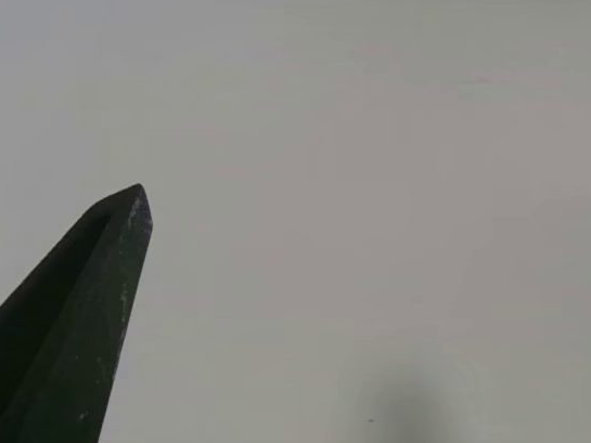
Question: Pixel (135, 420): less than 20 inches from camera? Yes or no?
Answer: Yes

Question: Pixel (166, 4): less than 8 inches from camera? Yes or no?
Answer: No

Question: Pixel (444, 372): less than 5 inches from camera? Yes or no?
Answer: No

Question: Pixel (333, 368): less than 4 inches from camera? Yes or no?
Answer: No

